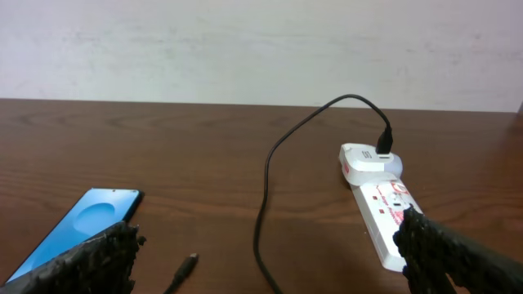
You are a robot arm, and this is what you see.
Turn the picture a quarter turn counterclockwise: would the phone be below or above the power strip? Below.
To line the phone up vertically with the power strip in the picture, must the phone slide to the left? No.
